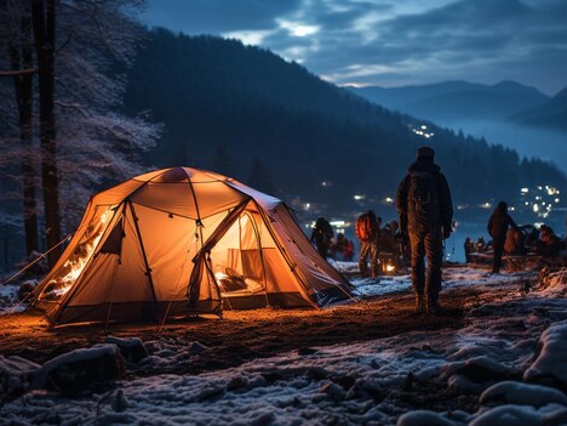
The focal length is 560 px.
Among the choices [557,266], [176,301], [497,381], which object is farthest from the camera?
[557,266]

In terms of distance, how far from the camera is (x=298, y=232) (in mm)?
11170

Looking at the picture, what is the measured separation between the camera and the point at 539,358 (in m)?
4.49

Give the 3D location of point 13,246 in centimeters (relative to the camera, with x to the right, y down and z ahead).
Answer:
(-2292, 289, 4851)

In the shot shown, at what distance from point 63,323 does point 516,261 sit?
41.8ft

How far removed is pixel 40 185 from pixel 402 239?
12758 millimetres

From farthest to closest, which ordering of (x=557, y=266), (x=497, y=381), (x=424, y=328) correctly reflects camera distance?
(x=557, y=266)
(x=424, y=328)
(x=497, y=381)

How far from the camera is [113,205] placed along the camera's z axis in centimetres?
1022

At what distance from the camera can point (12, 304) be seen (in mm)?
11855

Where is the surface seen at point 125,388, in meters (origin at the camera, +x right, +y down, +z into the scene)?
(-1.49, 1.66, 5.32)

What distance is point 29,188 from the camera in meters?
17.2

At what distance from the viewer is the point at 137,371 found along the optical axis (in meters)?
5.97

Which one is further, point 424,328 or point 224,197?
point 224,197

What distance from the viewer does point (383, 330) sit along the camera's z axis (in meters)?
7.32

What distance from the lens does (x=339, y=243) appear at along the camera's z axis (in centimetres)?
2512

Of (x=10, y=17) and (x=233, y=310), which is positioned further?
(x=10, y=17)

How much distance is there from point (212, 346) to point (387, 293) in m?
5.82

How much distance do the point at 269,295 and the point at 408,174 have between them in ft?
12.3

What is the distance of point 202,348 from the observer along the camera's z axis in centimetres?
683

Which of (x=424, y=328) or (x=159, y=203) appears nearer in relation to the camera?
(x=424, y=328)

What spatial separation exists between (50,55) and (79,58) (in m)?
1.57

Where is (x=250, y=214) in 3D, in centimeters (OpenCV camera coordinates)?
(-64, 2, 1081)

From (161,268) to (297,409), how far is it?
550cm
